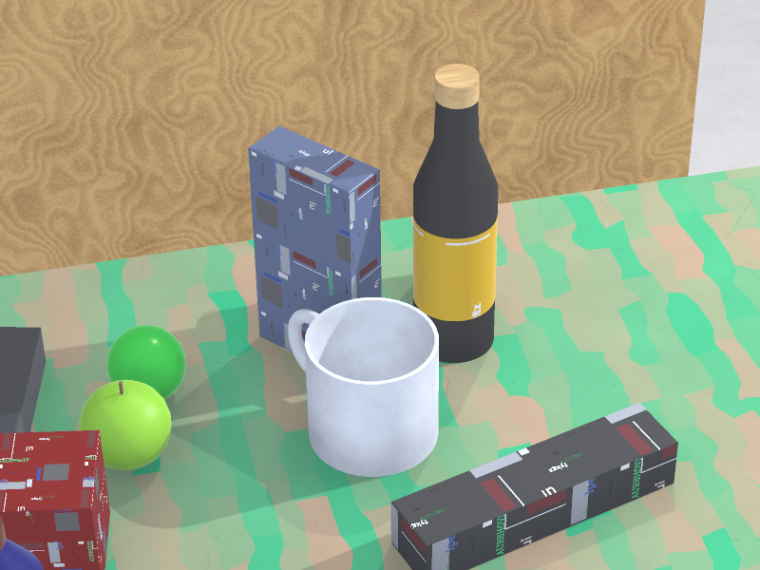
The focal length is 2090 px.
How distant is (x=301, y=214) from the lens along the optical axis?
145.3cm

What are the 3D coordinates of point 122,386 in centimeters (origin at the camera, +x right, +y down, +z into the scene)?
(-17.5, 6.9, 142.0)

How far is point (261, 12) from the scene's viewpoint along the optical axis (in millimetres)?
1851

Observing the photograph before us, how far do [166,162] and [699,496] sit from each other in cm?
70.0

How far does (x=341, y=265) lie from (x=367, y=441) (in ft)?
0.412

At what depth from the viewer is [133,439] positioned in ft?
4.639

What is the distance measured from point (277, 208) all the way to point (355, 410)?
16.1 centimetres

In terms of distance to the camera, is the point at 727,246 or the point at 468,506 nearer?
the point at 468,506

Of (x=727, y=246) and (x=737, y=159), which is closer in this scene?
(x=727, y=246)

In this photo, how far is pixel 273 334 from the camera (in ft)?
5.078

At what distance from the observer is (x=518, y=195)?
6.704ft

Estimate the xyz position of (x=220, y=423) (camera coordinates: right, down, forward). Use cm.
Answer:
(-11.3, 9.8, 148.7)

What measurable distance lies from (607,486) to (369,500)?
162 millimetres

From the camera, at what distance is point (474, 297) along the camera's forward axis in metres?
1.500

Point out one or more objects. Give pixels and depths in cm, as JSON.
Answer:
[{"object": "box", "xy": [311, 229], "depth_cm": 145.5}, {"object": "mug", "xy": [370, 410], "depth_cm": 140.4}]

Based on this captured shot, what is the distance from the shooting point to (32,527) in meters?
1.321

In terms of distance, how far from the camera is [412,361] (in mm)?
1479

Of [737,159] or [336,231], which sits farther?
[737,159]
